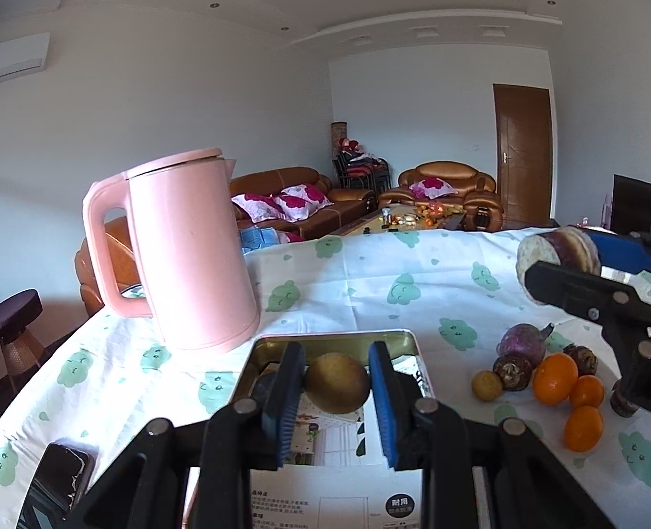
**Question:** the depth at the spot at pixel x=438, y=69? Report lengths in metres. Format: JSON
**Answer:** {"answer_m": 3.43}

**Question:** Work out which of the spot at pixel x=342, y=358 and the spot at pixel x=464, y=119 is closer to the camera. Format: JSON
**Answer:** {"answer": "spot at pixel x=342, y=358"}

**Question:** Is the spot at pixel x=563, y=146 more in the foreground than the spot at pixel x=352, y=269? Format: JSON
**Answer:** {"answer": false}

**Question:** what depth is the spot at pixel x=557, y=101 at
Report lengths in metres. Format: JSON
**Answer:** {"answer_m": 2.64}

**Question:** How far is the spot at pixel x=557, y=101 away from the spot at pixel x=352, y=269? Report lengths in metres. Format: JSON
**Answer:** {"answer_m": 4.54}

